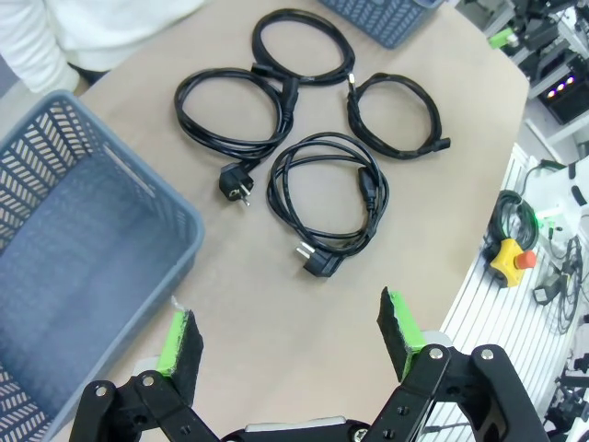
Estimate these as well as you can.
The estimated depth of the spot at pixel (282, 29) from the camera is 0.488 m.
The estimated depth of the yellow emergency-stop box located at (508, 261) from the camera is 0.601 m.
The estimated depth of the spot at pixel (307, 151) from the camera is 0.440 m.
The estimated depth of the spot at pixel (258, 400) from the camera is 0.347 m.
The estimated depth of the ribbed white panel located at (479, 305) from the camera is 0.617 m.
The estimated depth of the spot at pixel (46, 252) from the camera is 0.320 m.
